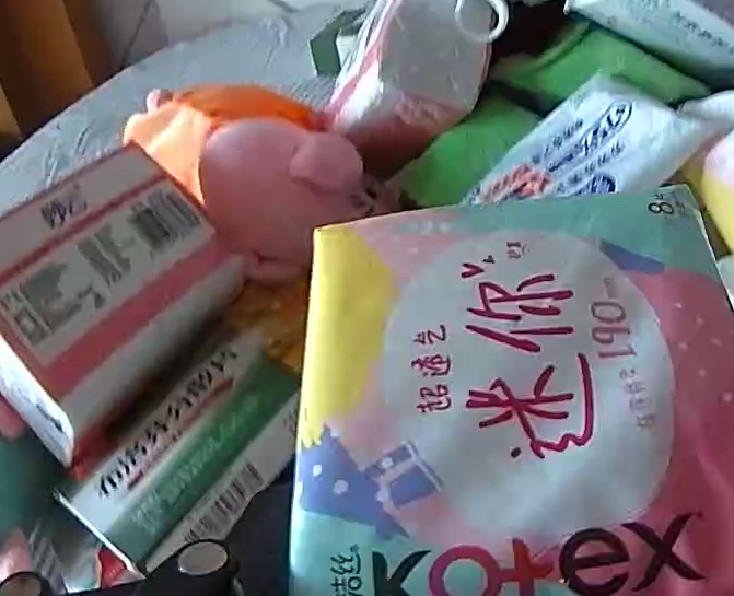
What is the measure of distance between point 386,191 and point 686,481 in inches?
10.32

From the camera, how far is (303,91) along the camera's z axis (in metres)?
0.570

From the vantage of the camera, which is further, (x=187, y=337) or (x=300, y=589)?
(x=187, y=337)

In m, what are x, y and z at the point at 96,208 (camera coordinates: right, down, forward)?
(-0.117, -0.035, 0.270)

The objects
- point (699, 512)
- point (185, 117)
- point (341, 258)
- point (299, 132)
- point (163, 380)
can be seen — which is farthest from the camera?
point (185, 117)

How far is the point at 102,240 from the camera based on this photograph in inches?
10.38

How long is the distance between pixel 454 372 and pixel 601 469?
25 millimetres

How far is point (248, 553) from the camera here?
3.48 inches

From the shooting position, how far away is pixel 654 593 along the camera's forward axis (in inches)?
2.80

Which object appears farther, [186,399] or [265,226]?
[265,226]

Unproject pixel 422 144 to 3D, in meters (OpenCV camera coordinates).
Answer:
(0.025, -0.072, 0.312)

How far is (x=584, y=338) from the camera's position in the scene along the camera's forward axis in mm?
94

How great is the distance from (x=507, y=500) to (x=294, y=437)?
0.159 metres

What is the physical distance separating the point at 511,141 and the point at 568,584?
0.789ft

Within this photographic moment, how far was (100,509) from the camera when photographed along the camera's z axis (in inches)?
8.79

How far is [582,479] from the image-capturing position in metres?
0.082

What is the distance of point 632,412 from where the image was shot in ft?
0.280

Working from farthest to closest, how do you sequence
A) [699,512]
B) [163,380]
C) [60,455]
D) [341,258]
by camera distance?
[163,380], [60,455], [341,258], [699,512]

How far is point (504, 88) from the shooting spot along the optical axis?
0.292 m

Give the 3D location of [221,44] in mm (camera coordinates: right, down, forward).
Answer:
(-183, -287, 740)

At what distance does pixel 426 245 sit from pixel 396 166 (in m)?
0.220

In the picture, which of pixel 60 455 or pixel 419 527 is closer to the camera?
pixel 419 527

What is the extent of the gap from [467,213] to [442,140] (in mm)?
196
